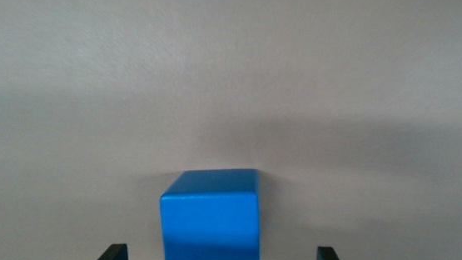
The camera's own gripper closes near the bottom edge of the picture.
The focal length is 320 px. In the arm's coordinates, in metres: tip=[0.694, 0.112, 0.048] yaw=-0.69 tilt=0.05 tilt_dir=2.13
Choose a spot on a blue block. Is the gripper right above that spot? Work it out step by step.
Blue block: at (211, 227)
Going straight down, the gripper lands at: (225, 254)
Gap right in the picture ≈ -0.006 m
Gap up in the picture ≈ 0.016 m
Picture right, in the arm's axes = (cos(yaw), sin(yaw)) = (cos(-0.69), sin(-0.69)) = (0.771, -0.637)
Picture up, in the arm's axes = (-sin(yaw), cos(yaw)) = (0.637, 0.771)
Move = gap right × picture right + gap up × picture up = -0.006 × (0.771, -0.637) + 0.016 × (0.637, 0.771) = (0.006, 0.016) m
Target = tip + move = (0.694, 0.112) + (0.006, 0.016) = (0.700, 0.128) m
Length of the move = √(0.006² + 0.016²) = 0.017 m
Lined up (within 0.02 m)? 0.017 < 0.02, so yes
